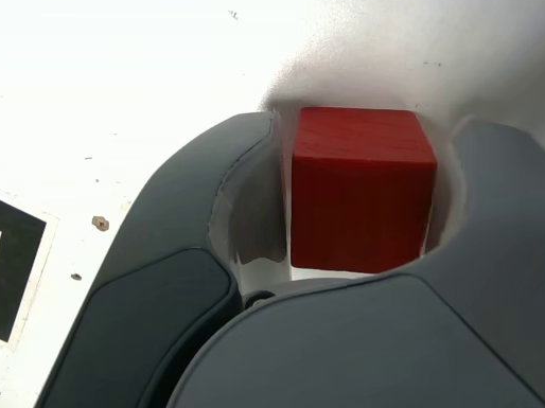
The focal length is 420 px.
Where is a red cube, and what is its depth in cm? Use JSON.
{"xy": [365, 163], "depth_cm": 11.2}
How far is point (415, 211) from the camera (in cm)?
11.6
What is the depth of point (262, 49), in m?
0.143
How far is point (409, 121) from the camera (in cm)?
13.8
